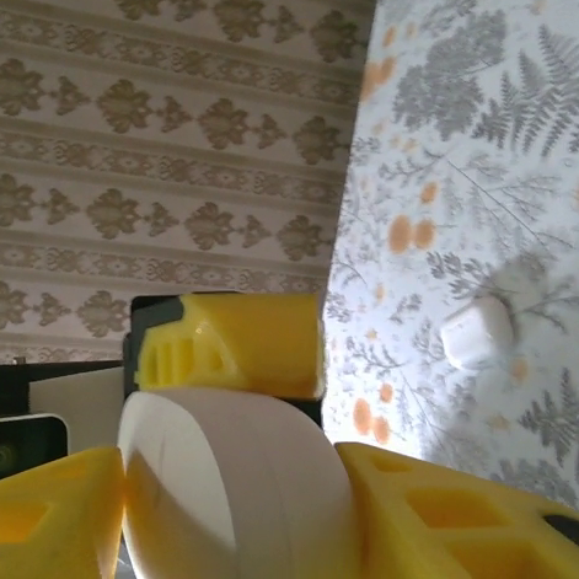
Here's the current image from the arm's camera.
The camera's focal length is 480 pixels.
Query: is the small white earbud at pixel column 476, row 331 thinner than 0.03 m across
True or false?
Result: false
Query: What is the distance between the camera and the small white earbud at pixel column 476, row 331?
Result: About 34.9 cm from the camera.
